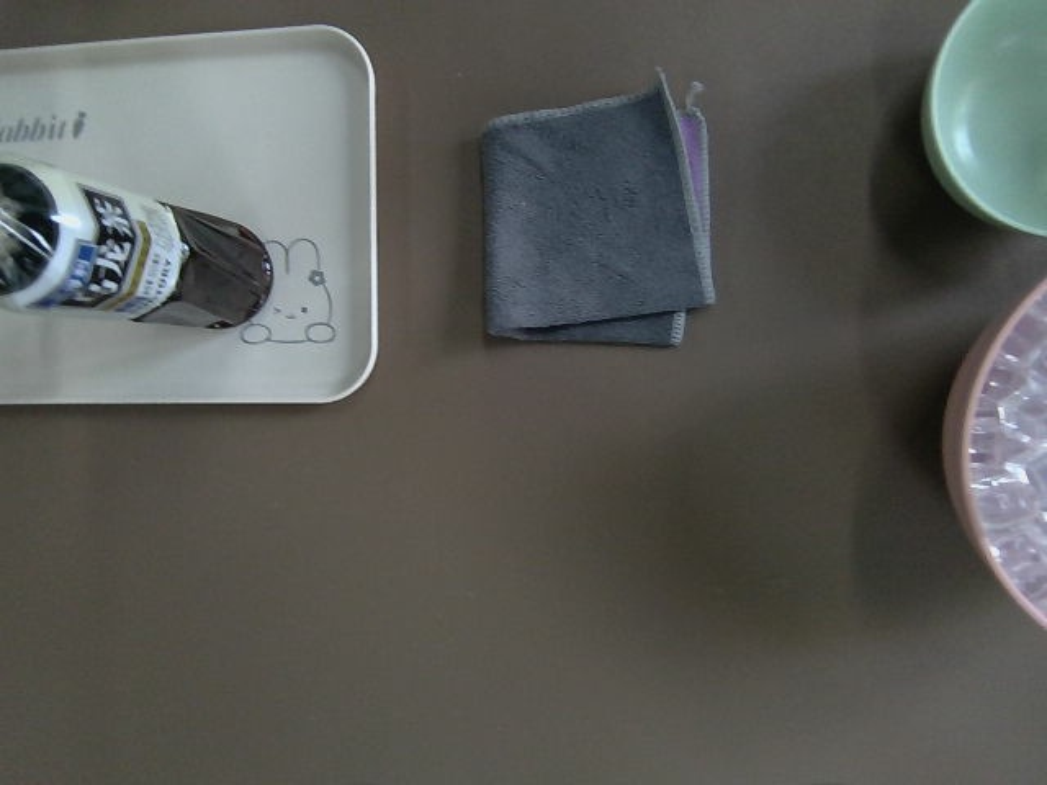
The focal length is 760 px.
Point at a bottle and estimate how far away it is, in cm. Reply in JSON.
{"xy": [89, 246], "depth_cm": 30.6}
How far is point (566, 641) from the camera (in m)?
0.445
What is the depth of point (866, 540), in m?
0.419
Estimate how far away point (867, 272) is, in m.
0.413
